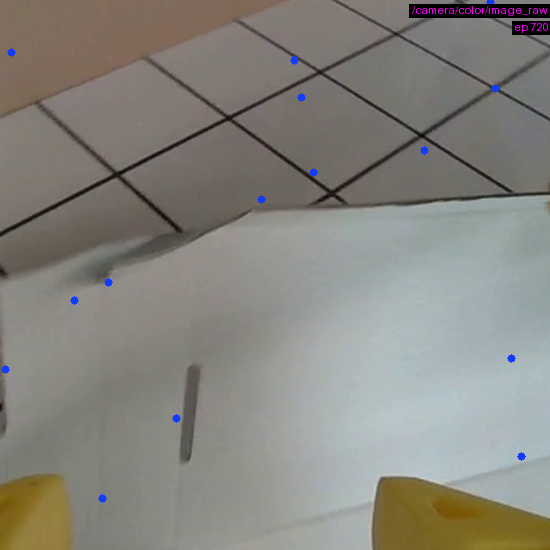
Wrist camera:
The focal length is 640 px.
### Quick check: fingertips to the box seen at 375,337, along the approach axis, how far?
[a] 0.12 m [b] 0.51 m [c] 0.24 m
a

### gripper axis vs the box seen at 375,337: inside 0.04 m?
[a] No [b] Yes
a

